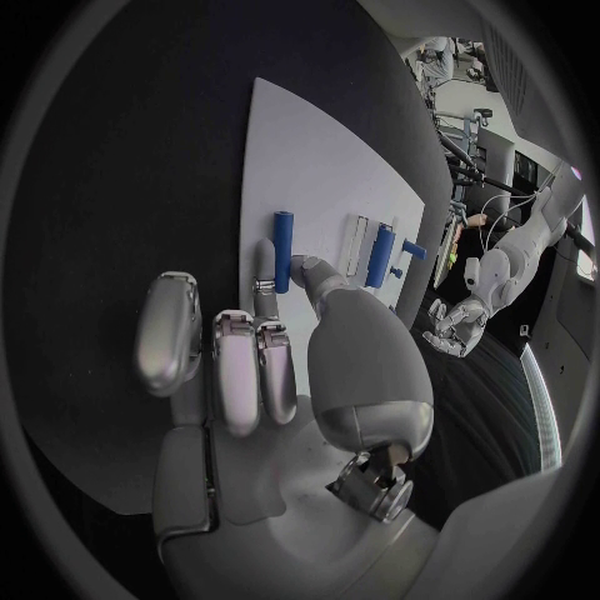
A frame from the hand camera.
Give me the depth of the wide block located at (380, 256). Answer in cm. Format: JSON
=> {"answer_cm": 18}
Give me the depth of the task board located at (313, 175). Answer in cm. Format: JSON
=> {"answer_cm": 12}
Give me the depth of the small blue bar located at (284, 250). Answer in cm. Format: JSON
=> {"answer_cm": 12}
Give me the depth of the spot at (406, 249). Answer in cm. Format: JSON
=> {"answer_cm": 25}
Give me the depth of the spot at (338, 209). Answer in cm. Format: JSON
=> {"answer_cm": 15}
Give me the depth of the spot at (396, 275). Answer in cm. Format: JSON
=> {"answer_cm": 25}
